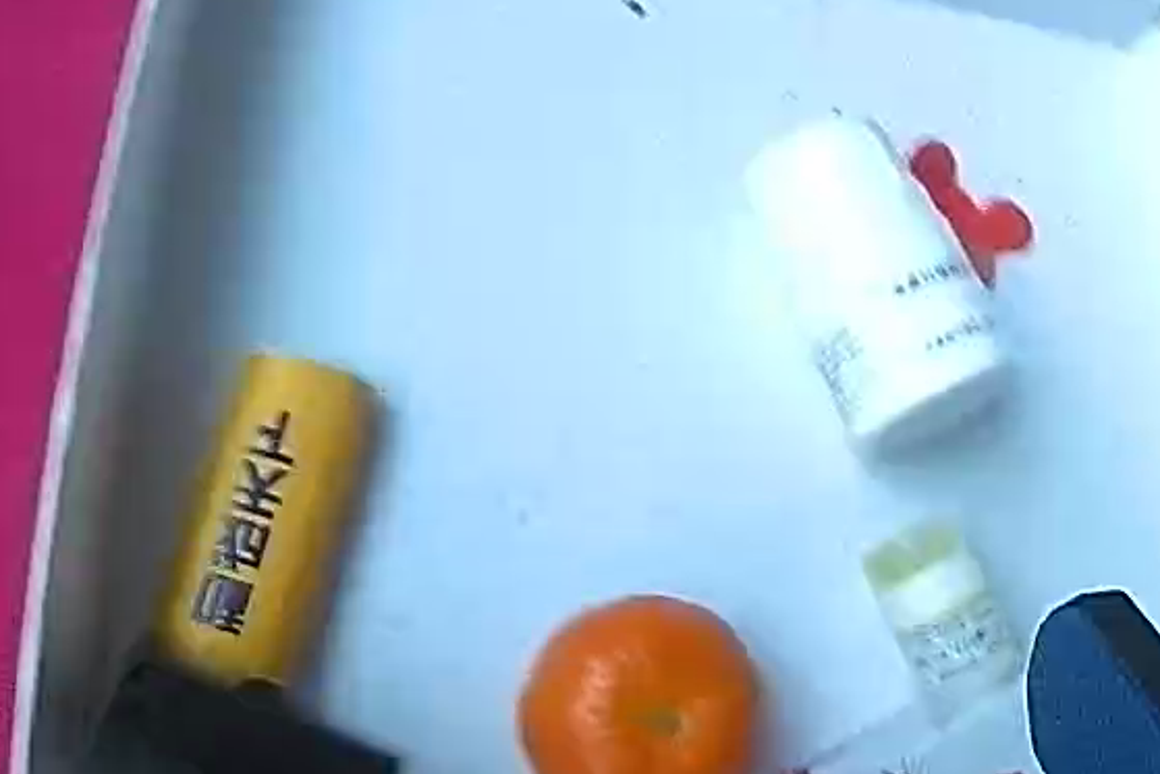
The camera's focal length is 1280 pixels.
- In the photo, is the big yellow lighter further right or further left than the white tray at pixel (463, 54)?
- Left
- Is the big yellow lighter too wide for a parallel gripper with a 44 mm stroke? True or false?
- False
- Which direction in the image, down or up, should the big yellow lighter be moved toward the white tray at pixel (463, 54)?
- Up
